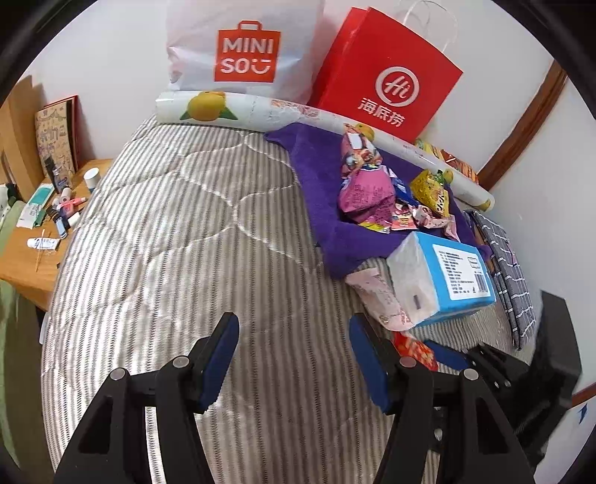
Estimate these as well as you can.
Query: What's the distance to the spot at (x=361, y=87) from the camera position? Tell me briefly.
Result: 11.7 inches or so.
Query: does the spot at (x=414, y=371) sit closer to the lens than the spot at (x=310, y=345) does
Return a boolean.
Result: True
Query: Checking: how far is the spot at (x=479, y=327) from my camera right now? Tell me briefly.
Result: 10.3 inches or so.
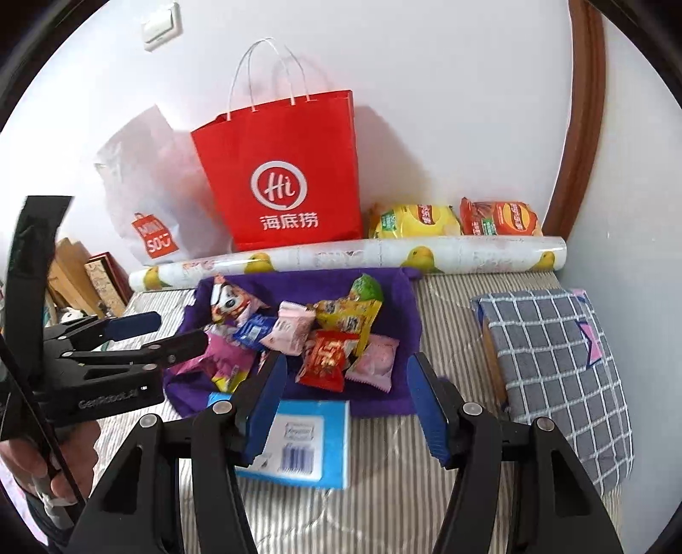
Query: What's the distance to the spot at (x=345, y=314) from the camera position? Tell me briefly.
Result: 12.1 inches or so.
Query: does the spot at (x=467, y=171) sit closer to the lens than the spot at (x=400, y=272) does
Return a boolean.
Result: False
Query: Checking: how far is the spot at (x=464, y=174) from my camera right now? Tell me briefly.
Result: 17.5 inches or so.
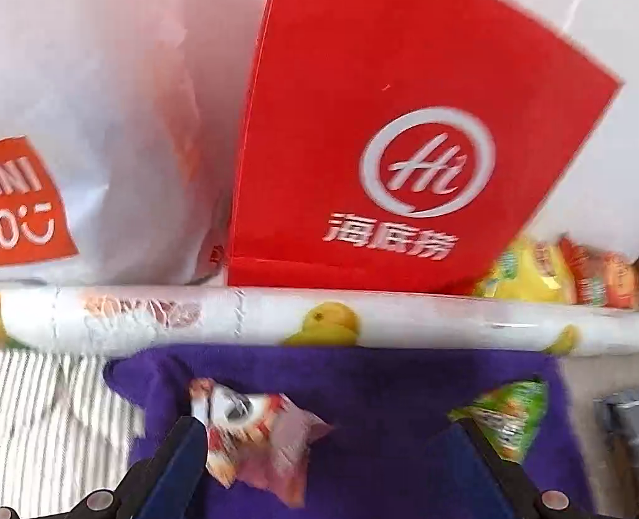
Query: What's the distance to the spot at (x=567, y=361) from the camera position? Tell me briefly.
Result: 14.4 inches or so.
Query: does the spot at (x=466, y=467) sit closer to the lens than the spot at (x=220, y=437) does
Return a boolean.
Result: True
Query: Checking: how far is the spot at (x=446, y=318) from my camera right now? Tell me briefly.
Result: 10.7 inches or so.
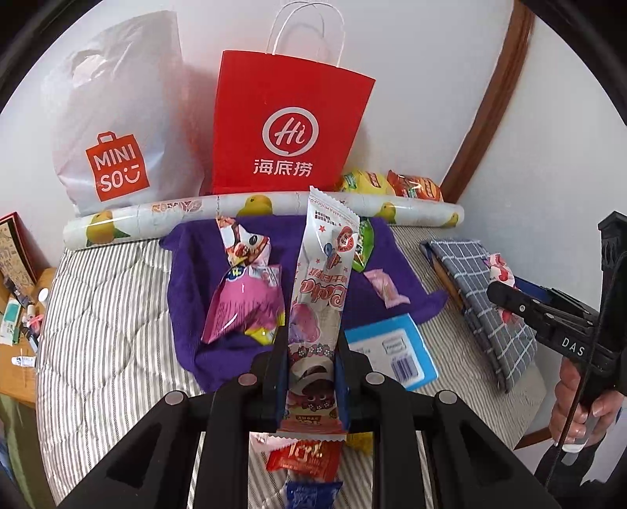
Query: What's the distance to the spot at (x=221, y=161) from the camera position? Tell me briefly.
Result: 12.6 inches or so.
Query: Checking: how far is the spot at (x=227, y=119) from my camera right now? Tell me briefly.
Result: 10.5 inches or so.
